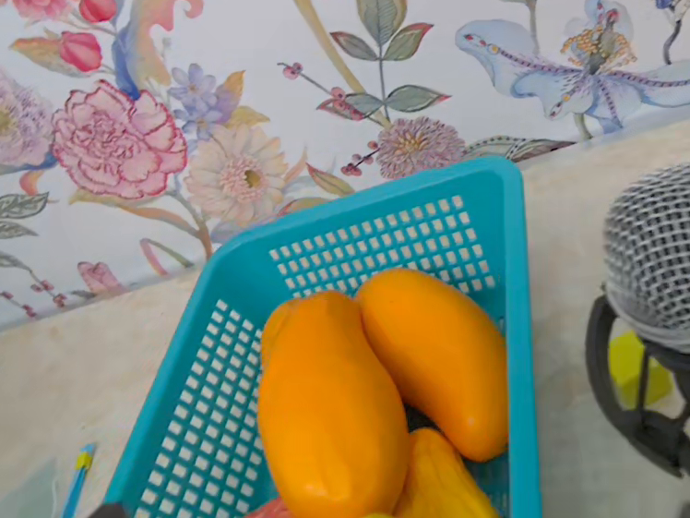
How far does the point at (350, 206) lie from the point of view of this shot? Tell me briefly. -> Roughly 46.2 centimeters from the viewpoint.
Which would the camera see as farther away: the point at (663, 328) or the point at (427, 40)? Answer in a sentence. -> The point at (427, 40) is more distant.
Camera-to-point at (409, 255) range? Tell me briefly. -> 47.0 centimeters or so.
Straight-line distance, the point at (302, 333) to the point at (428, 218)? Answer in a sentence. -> My estimate is 12.4 centimeters.
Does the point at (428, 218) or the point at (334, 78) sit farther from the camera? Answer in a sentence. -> The more distant is the point at (334, 78).
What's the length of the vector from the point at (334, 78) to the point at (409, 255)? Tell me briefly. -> Looks like 17.8 centimeters.
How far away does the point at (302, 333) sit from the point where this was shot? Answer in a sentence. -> It's 39.5 centimeters away.
